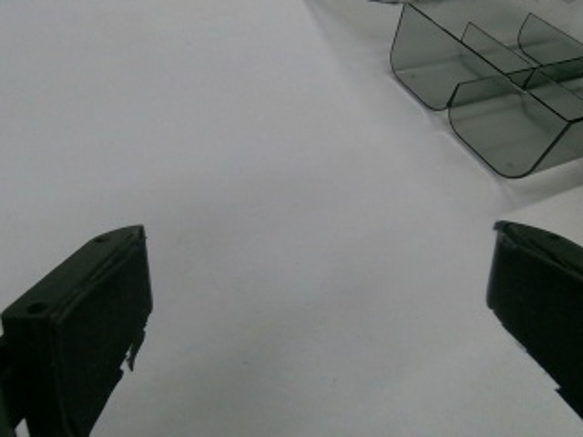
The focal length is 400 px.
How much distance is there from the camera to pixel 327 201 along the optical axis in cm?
18.8

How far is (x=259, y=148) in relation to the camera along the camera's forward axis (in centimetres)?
20.6

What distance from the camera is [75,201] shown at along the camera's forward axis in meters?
0.17

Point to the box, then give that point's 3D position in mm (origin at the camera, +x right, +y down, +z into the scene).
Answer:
(520,101), at (108, -56, 190)

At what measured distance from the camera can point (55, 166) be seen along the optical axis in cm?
18.2

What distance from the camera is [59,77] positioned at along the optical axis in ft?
0.74

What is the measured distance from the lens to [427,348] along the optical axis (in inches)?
5.82

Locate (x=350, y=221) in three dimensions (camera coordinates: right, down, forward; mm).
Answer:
(27, 1, 182)

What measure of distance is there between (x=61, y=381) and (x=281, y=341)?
0.09 metres

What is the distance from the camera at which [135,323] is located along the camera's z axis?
0.08m

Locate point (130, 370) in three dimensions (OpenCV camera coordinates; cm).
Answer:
(-5.4, 5.1, 12.9)

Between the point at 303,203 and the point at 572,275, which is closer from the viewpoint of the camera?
the point at 572,275

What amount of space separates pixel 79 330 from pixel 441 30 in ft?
0.74

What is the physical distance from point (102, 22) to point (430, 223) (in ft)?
0.84

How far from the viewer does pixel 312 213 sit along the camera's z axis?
0.597 ft

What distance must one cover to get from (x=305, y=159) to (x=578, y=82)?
0.686 feet

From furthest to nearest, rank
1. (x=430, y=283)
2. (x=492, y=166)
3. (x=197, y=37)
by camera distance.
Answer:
(x=197, y=37)
(x=492, y=166)
(x=430, y=283)

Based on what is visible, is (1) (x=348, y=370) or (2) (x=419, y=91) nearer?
(1) (x=348, y=370)
